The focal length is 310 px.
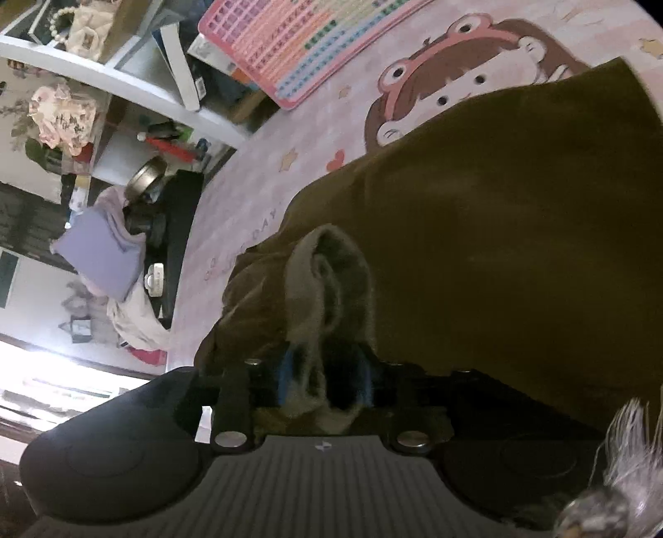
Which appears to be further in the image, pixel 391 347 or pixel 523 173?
pixel 391 347

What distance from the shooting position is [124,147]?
723 mm

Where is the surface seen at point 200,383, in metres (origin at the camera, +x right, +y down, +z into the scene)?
(-0.035, 0.030, 0.080)

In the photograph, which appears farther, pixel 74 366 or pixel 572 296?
pixel 74 366

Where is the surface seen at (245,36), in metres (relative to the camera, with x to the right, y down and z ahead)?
(-0.107, -0.335, 0.326)

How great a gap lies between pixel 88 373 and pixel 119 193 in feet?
7.63

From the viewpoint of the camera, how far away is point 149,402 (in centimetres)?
6.3

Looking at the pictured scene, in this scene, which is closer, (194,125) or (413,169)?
(413,169)

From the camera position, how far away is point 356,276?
0.574 feet

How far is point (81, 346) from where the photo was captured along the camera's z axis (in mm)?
1924

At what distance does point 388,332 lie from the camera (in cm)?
16.7

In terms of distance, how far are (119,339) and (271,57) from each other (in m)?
2.52

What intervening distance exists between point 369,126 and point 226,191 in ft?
1.06

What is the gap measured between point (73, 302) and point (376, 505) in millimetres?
2733

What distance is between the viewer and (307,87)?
14.39 inches

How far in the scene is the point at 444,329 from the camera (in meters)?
0.14

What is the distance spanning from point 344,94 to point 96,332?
2583mm

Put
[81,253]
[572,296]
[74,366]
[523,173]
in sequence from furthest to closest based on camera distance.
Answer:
[74,366], [81,253], [523,173], [572,296]

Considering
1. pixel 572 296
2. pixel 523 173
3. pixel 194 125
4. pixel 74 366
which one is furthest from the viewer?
pixel 74 366

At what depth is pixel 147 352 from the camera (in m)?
2.23

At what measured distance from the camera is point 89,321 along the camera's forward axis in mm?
1935

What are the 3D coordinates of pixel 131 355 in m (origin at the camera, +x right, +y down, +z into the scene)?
(-1.598, 0.658, 2.180)

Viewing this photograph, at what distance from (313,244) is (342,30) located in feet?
1.05
